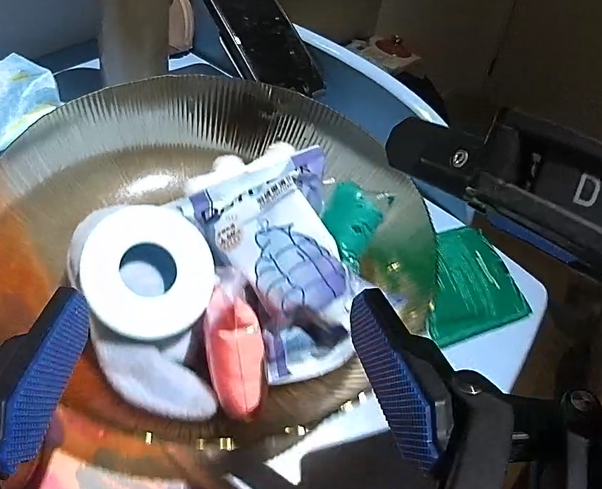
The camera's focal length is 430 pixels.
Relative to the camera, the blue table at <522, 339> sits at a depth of 12.0 in.
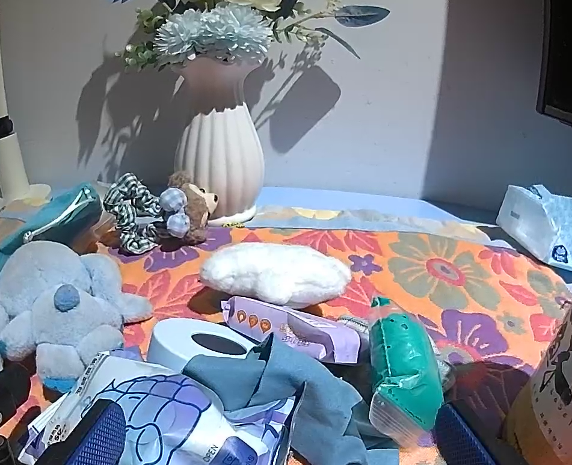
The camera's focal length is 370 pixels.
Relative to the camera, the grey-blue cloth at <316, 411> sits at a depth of 5.5 in.
